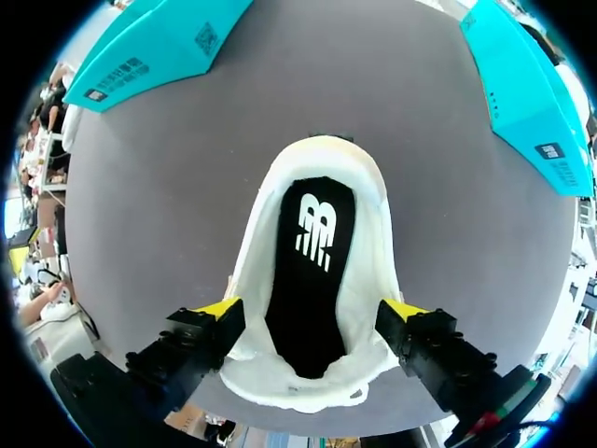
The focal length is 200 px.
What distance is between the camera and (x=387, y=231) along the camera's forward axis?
105 millimetres

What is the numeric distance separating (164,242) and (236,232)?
11.1 cm

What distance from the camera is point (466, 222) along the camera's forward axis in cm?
18.6

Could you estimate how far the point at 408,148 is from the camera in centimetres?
18.0

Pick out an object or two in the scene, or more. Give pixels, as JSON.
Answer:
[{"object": "heel collar", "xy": [311, 394]}]

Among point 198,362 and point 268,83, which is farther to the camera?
point 268,83

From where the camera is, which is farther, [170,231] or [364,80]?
[170,231]

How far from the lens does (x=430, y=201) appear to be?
0.185 metres

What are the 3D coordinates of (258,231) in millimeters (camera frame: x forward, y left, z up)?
(109, 30, -1)

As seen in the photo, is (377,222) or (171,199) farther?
(171,199)

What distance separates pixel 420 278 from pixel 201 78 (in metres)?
0.377

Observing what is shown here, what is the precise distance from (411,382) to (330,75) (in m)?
0.449

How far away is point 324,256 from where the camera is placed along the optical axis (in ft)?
0.496

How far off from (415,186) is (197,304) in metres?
0.295

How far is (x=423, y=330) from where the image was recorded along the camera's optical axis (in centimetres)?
6.4

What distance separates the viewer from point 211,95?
6.98 inches

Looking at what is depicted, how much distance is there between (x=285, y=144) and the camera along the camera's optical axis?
0.602ft

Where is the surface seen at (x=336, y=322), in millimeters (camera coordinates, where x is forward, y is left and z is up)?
(154, -21, -79)
